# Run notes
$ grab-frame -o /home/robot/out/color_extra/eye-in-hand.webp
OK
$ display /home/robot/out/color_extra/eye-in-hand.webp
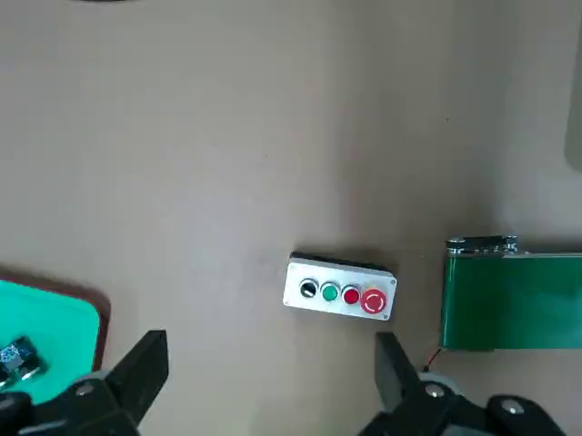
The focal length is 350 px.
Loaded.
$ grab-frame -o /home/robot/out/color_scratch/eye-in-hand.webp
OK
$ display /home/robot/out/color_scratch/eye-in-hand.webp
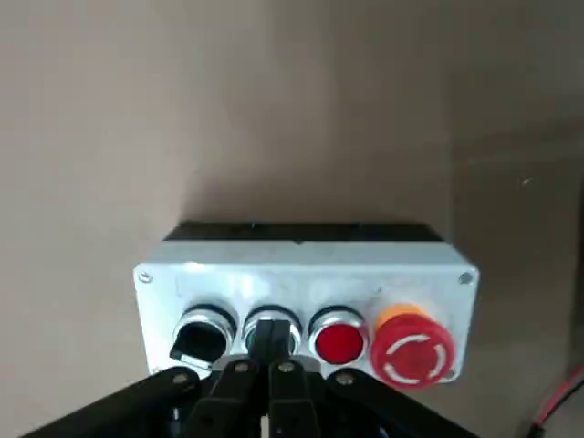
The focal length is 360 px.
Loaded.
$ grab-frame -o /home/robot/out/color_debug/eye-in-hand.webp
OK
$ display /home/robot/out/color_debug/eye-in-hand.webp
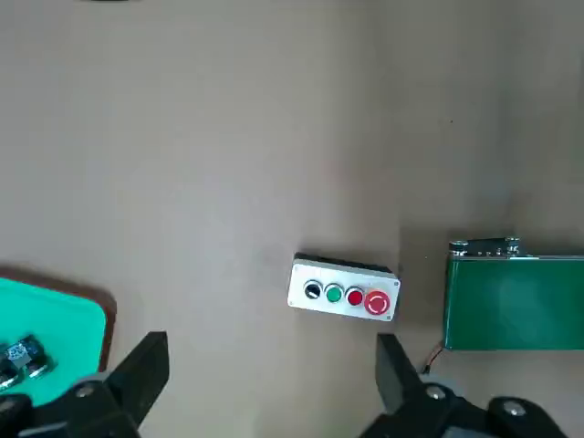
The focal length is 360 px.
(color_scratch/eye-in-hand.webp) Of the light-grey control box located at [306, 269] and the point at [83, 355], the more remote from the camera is the point at [83, 355].
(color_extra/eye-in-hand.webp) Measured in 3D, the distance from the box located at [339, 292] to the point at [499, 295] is 9.9 inches.
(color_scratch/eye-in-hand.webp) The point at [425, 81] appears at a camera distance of 8.1 inches.
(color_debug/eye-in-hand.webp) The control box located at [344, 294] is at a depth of 21.7 inches.
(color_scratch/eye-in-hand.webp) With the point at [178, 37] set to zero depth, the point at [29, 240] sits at 1.6 inches.
